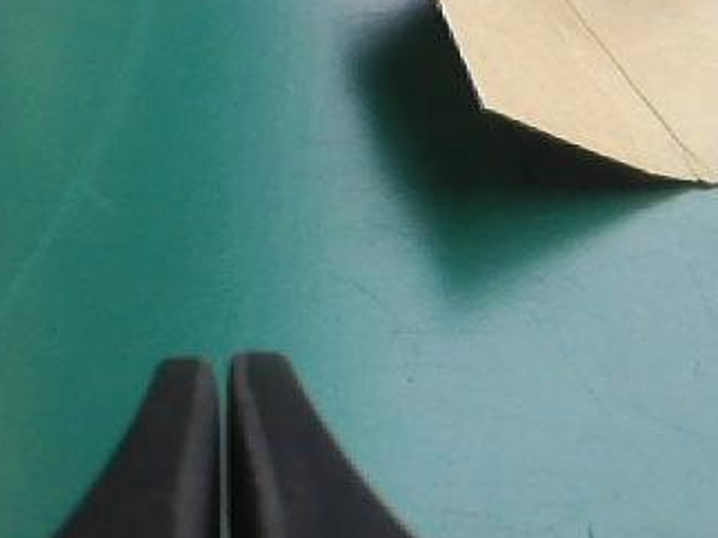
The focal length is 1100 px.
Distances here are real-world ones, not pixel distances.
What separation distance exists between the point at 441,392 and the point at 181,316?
80 mm

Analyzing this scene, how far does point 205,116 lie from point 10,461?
0.511 feet

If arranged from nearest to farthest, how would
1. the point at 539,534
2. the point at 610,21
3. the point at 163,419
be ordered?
1. the point at 163,419
2. the point at 539,534
3. the point at 610,21

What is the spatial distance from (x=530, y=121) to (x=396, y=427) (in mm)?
107

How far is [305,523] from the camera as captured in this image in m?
0.09

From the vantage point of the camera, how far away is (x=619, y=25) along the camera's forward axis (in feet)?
1.48

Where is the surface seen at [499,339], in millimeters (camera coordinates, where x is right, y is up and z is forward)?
(41, -20, 339)

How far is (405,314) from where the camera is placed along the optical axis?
13.51 inches

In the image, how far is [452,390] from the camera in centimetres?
32.5

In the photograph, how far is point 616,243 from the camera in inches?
14.54

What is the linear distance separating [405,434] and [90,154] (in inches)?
6.12

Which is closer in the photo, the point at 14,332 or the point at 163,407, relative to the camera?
the point at 163,407

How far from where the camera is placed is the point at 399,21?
1.476 ft

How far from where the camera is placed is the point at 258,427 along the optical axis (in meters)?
0.10

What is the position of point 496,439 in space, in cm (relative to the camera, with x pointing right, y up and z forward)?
(3.7, -4.6, 31.5)

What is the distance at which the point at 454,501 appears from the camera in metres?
0.30

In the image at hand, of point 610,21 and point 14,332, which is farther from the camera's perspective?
point 610,21

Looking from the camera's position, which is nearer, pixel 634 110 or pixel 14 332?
pixel 14 332

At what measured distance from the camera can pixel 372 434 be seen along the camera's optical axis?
313 millimetres

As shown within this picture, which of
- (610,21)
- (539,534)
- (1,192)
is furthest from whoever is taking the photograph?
(610,21)

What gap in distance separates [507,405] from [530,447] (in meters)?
0.01

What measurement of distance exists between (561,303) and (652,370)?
0.105 feet

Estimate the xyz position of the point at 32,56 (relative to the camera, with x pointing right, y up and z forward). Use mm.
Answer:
(-130, 85, 423)
